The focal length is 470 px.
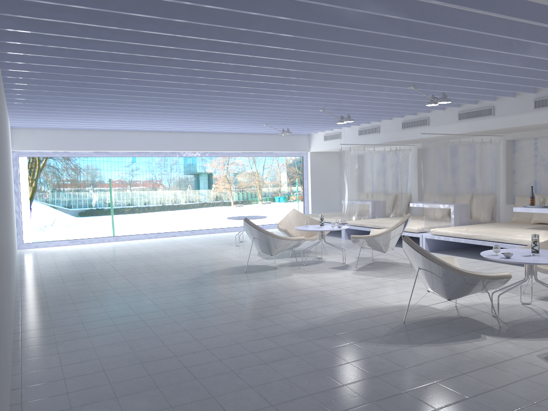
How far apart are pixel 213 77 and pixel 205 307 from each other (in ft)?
8.44

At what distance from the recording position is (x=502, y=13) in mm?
3545

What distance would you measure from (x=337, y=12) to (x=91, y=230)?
9839mm

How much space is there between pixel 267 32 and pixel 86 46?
1.61 metres

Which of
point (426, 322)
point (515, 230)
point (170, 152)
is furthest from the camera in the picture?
point (170, 152)

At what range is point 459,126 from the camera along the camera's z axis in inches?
329

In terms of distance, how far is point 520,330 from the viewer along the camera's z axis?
12.6 ft

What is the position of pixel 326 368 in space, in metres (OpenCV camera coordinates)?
(0.35, 1.09, 3.18)

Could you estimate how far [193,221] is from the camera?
13.1 m

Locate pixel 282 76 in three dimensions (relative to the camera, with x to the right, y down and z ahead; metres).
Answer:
(0.10, -1.48, 5.46)

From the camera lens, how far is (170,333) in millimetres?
4007

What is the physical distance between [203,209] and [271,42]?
9.35 meters

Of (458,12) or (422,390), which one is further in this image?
(458,12)

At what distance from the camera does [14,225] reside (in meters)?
8.07

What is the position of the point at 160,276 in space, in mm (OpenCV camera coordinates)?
(-1538, 971, 6447)

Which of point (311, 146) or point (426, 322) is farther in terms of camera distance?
point (311, 146)

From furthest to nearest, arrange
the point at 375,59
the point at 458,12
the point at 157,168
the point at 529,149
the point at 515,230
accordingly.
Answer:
the point at 157,168 → the point at 529,149 → the point at 515,230 → the point at 375,59 → the point at 458,12

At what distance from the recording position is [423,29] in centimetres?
411

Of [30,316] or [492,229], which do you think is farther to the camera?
[492,229]

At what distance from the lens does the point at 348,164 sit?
9813 millimetres

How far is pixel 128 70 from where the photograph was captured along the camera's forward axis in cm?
499

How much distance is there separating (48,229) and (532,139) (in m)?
10.6

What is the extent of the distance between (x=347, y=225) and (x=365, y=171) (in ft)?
4.05
